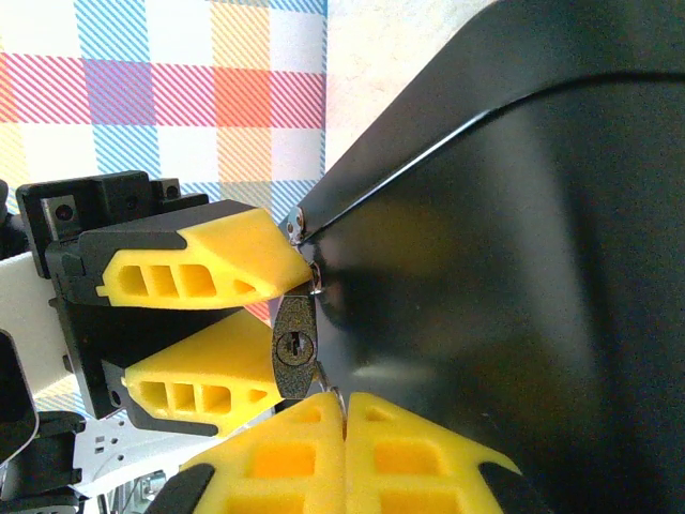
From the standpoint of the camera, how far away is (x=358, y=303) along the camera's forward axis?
0.416 feet

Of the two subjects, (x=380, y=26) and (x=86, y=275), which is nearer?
(x=86, y=275)

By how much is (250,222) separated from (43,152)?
61.4 cm

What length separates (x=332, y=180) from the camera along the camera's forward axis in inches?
5.23

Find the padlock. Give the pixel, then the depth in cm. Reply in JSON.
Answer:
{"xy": [293, 349], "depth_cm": 12.3}

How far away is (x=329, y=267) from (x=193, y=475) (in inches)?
3.58

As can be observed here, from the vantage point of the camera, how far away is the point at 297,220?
0.525ft

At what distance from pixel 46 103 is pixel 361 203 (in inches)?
25.46

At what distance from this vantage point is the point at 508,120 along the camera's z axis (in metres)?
0.064

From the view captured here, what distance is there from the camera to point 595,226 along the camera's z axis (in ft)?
0.192

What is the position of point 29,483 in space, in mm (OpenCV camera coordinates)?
(-279, 203, 377)

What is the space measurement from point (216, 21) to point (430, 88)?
0.656m

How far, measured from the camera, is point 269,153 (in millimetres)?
705

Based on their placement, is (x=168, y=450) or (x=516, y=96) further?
(x=168, y=450)

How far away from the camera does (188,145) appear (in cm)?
65.7

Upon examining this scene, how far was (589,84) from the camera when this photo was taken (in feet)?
0.189

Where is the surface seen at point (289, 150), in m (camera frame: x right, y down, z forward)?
(-0.081, -0.184, 0.714)
